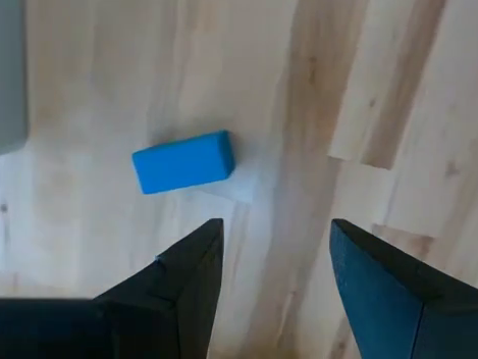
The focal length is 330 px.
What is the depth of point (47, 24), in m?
0.226
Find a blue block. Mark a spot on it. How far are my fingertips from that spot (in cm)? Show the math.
Where the fingertips would meet: at (283, 236), depth ~ 11.0 cm
Blue block: at (182, 162), depth ~ 20.8 cm
Ahead = object depth - fingertip depth = 20.8 - 11.0 = 9.8 cm
Right of the fingertips ~ -5.4 cm
Down from the fingertips ~ -2.9 cm
Distance = sqrt(ahead**2 + right**2 + down**2) = sqrt(9.8**2 + (-5.4)**2 + (-2.9)**2) = 11.6 cm
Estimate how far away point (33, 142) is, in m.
0.250
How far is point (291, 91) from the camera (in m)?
0.216
